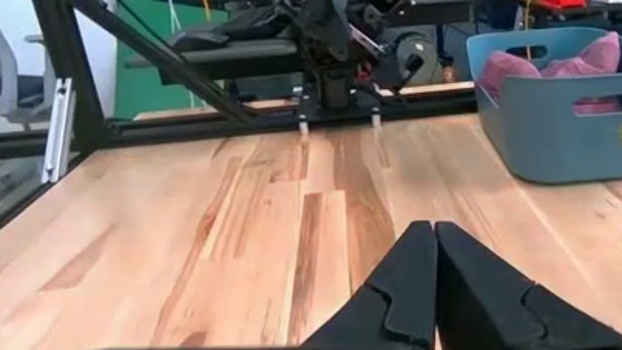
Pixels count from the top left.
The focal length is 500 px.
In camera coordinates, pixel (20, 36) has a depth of 268.5 centimeters.
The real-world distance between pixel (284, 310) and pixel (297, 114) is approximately 43.1 centimeters.
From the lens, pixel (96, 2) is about 70.4 centimeters away.
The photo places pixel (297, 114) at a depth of 77.3 centimeters.
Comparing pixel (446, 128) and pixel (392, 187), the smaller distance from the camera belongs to pixel (392, 187).
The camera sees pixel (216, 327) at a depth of 38.3 centimeters.
